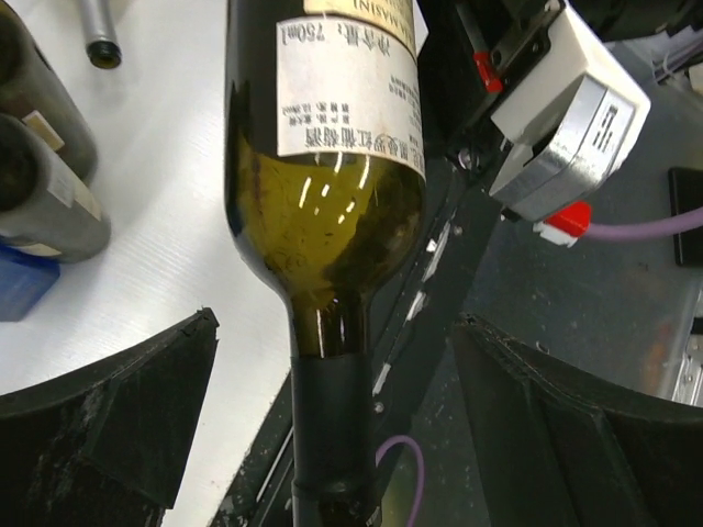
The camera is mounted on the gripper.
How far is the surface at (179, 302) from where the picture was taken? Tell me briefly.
Depth: 17.4 in.

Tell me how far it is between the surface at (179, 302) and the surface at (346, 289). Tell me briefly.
It's about 13.9 in.

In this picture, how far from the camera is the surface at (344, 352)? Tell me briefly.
Estimated at 5.3 in.

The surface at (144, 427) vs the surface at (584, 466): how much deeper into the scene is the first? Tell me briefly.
Roughly 1.1 in.

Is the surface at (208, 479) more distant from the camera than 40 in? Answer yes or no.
no

